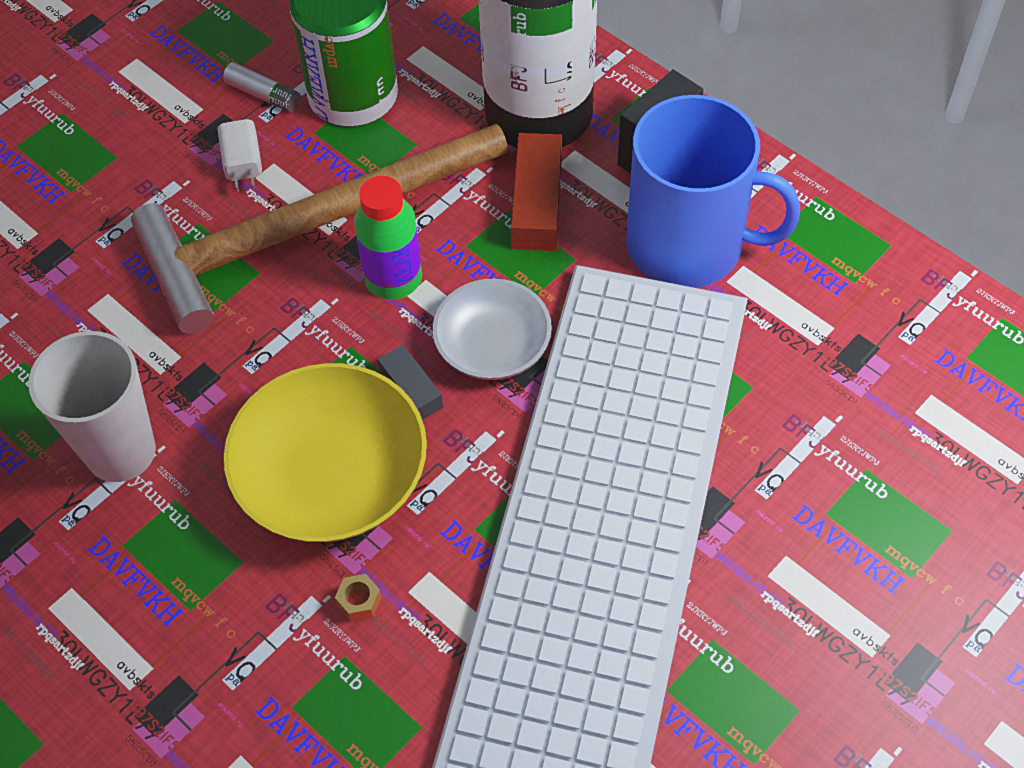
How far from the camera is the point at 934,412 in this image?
1062mm

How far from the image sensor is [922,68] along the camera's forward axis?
232.3cm

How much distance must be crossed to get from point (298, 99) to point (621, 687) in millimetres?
559

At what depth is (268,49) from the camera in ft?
4.13

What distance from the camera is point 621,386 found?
3.475 feet

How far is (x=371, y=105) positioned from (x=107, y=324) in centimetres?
27.1

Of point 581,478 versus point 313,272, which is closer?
point 581,478

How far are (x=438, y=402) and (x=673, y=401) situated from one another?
166mm

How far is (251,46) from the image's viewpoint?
4.135 ft

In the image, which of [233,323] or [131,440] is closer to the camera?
[131,440]

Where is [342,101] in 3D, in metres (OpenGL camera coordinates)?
(-0.134, 0.223, -1.181)

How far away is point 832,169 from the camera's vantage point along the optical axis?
87.50 inches

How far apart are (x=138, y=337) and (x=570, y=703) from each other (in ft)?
1.40

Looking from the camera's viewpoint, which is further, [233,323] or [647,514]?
[233,323]

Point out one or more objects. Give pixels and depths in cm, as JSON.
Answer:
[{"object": "cup", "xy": [90, 389], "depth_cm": 103.1}, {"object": "plug", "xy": [239, 151], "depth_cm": 117.0}]

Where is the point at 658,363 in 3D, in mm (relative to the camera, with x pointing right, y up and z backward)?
(105, 15, -1068)

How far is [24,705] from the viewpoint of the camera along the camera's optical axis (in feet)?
3.16

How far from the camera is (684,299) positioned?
1100 mm
